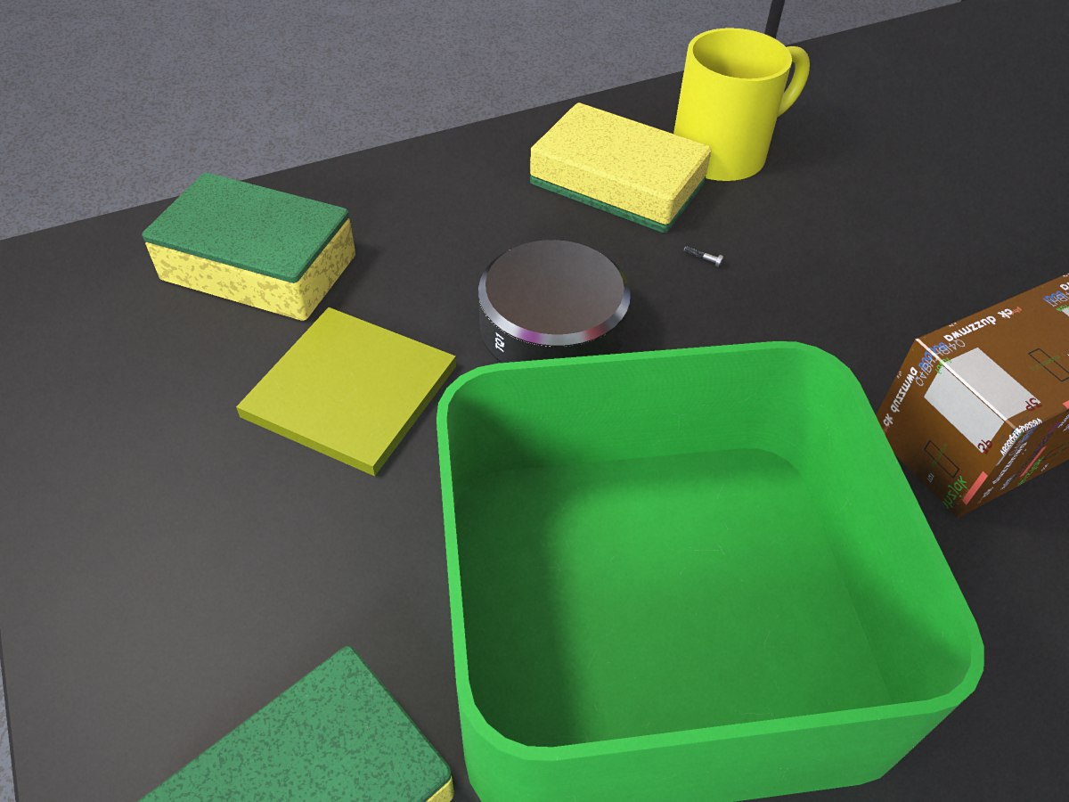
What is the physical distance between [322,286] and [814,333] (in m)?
0.292

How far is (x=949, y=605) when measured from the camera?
0.322m

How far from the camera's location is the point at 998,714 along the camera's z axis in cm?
37.2

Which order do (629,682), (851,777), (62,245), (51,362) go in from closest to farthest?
1. (851,777)
2. (629,682)
3. (51,362)
4. (62,245)

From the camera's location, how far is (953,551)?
42.3 cm

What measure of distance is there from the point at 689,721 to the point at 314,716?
15.2cm

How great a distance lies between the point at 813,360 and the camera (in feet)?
1.308

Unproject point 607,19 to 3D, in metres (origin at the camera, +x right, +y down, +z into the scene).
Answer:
(0.176, -0.927, 2.122)

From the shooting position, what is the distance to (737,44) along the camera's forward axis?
0.600m

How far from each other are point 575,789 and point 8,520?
30.2cm

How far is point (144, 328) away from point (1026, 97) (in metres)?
0.670

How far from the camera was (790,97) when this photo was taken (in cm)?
62.8

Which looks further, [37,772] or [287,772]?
[37,772]

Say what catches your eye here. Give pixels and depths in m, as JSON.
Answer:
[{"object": "sponge", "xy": [251, 245], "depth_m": 0.499}, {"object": "bin", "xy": [689, 579], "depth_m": 0.406}]

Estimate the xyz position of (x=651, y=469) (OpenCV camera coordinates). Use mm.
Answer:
(60, 35, 446)

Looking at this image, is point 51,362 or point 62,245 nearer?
point 51,362

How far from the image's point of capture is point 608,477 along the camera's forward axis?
17.41 inches

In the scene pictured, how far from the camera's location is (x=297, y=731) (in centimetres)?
33.1
